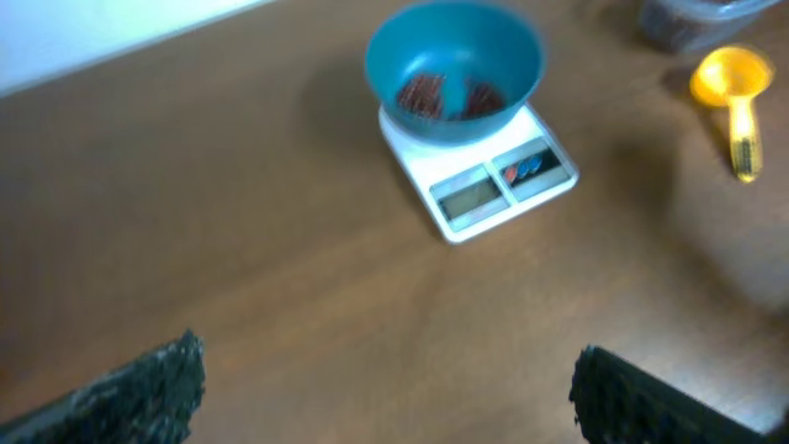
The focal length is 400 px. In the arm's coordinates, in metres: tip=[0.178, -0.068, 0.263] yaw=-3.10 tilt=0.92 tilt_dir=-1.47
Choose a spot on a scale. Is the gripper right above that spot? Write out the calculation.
Scale: pixel (483, 179)
Going straight down, the gripper lands at: (418, 405)
Error right in the image ≈ 0.071 m
Error up in the image ≈ 0.211 m
Image right, in the arm's axes = (cos(yaw), sin(yaw)) = (cos(-3.10), sin(-3.10)) = (-0.999, -0.042)
Image up, in the arm's axes = (-sin(yaw), cos(yaw)) = (0.042, -0.999)
Move = error right × image right + error up × image up = 0.071 × (-0.999, -0.042) + 0.211 × (0.042, -0.999) = (-0.062, -0.214) m
Target = tip + move = (0.178, -0.068) + (-0.062, -0.214) = (0.116, -0.282) m
Length of the move = √((-0.062)² + (-0.214)²) = 0.223 m
Lined up (within 0.02 m)? 0.223 ≥ 0.02, so no
